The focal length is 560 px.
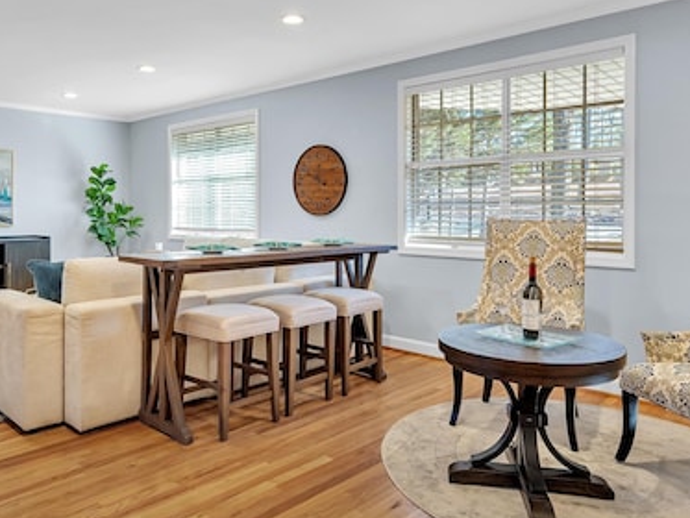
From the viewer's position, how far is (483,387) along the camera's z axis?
3.77m

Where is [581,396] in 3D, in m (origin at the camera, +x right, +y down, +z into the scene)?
(1.48, 0.86, 3.86)

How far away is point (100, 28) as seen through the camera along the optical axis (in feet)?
12.1

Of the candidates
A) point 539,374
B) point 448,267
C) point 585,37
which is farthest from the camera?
point 448,267

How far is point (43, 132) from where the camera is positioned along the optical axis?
6.53m

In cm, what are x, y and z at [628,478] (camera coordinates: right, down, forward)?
(121, 93, 268)

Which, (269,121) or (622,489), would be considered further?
(269,121)

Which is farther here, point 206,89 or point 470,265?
point 206,89

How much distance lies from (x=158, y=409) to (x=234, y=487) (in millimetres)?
901

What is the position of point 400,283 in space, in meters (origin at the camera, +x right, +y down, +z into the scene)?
(0.44, 0.19, 4.80)

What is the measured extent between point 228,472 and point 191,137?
4.98m

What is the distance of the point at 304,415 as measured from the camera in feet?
10.9

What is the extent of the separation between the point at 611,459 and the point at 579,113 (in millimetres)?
2171

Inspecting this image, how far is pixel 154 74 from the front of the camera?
5.03 meters

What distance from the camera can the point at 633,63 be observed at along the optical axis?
3586 millimetres

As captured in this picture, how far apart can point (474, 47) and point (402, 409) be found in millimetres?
2677

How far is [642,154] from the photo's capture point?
362cm

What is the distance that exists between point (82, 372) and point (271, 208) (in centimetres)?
322

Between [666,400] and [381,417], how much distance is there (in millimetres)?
1430

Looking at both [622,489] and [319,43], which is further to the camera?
[319,43]

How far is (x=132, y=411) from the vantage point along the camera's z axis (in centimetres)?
310

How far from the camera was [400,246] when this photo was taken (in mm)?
4744

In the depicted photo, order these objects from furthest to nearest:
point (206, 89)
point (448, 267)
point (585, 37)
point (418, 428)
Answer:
1. point (206, 89)
2. point (448, 267)
3. point (585, 37)
4. point (418, 428)
